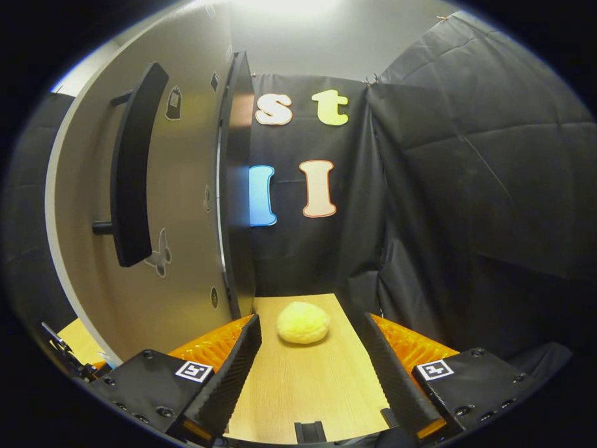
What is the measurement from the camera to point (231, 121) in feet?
1.201

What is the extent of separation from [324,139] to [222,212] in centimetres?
77.1

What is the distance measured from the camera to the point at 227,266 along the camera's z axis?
15.18 inches

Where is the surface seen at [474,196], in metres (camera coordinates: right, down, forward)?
(0.462, -0.088, 0.406)

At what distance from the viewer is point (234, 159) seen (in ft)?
1.415

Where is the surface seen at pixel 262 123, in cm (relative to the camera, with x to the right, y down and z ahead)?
(-17.5, -54.2, 88.5)

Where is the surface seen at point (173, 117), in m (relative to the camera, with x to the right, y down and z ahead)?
(-0.134, -0.128, 0.164)

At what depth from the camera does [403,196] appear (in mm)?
782

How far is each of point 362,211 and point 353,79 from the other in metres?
0.967

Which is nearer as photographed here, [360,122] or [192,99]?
[192,99]

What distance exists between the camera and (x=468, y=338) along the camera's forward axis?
38.9 centimetres

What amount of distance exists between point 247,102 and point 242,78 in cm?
13.6

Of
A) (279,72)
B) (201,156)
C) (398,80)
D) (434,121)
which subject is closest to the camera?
(201,156)

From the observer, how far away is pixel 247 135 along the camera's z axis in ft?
1.963

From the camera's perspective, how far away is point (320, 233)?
965mm

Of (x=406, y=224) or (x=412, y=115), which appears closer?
(x=412, y=115)

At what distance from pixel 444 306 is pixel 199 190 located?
78.8 centimetres

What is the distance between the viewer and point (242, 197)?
54.9cm

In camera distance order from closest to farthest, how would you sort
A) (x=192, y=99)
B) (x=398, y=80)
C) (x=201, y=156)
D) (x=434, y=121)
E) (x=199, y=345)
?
(x=199, y=345) → (x=192, y=99) → (x=201, y=156) → (x=434, y=121) → (x=398, y=80)

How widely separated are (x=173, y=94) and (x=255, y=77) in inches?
43.70

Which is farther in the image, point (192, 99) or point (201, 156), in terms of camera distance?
point (201, 156)

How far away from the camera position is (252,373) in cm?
36.7

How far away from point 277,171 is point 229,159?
1.757 feet
